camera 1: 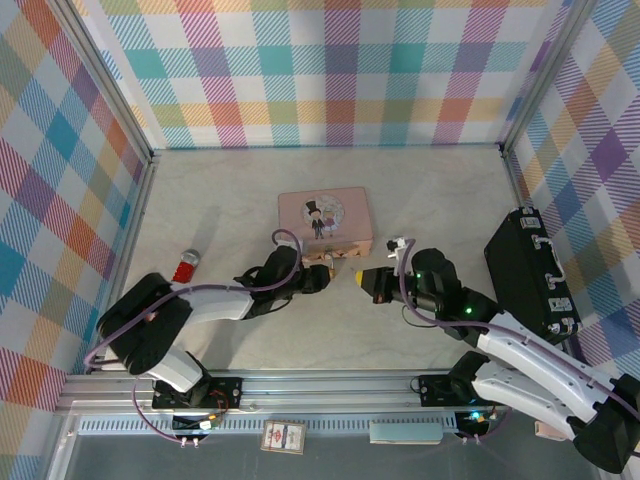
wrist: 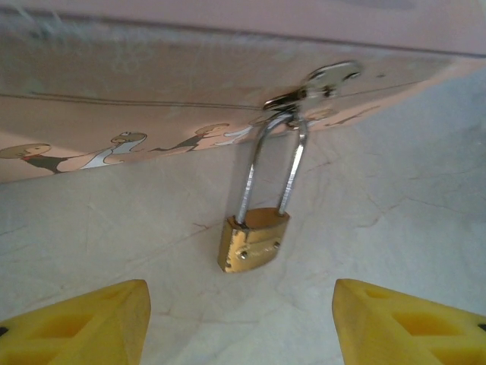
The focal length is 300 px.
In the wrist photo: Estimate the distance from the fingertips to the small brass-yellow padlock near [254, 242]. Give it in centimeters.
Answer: 3.5 cm
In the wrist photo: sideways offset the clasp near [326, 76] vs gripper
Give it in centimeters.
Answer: Right 2.5 cm
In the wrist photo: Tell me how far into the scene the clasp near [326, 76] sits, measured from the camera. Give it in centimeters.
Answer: 8.6 cm
